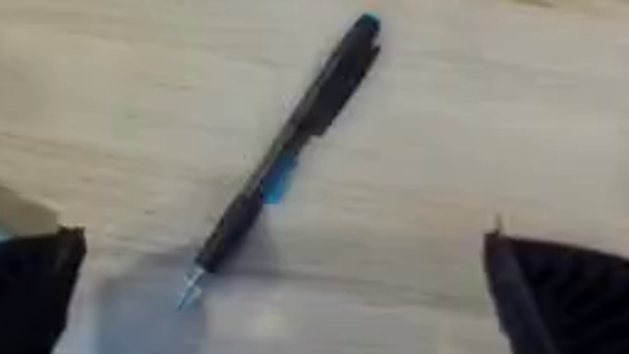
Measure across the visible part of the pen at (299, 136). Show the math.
Physical span ≈ 14.4 cm
Edges: (182, 309), (377, 23)
Span in the image = √((377 − 182)² + (309 − 23)²) = 346 px
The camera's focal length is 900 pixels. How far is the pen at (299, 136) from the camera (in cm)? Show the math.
Distance from the camera = focal length × physical span / span in the image = 900 × 14.4 / 346 = 37.5 cm
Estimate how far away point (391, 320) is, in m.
0.372
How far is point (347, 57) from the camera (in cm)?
37.7
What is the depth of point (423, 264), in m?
0.376
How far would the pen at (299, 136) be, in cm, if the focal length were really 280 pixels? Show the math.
Distance from the camera = focal length × physical span / span in the image = 280 × 14.4 / 346 = 11.7 cm
